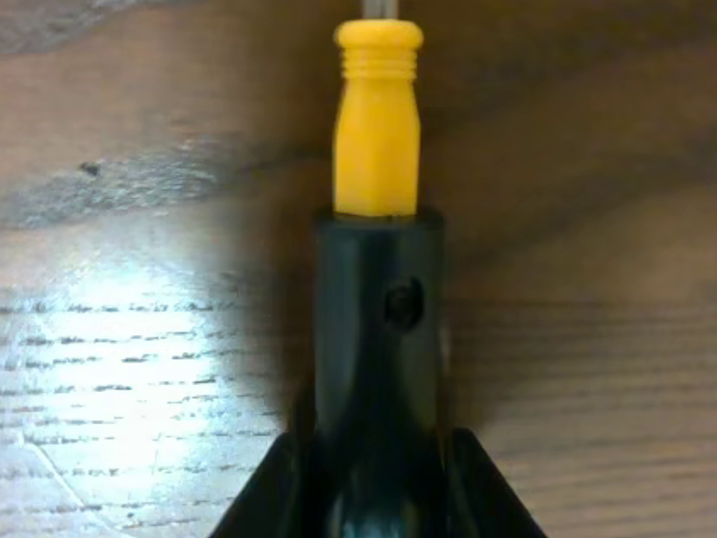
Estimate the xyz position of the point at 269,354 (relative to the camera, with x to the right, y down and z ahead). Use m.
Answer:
(-0.015, 0.015, 0.094)

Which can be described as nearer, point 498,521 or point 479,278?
point 498,521

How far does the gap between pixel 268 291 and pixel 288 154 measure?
0.022 meters

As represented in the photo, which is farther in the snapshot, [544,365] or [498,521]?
[544,365]

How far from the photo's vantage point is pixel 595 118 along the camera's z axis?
83 millimetres

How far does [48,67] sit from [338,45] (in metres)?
0.041

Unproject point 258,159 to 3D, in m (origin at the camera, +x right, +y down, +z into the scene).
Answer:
(-0.015, -0.016, 0.083)

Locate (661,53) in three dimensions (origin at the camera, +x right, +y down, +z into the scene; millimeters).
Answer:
(44, -32, 80)

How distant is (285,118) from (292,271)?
0.024 meters

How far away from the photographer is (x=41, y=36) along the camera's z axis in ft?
0.251

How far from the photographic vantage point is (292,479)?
7.4cm

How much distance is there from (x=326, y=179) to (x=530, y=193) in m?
0.032

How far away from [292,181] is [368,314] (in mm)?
25

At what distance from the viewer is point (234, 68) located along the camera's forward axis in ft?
0.258

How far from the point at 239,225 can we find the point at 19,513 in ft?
0.231

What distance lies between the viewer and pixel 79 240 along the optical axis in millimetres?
86

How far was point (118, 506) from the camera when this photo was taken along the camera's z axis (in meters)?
0.103

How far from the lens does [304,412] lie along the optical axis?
0.315 feet

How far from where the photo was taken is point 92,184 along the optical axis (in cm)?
8.3

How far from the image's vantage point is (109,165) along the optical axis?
82 millimetres
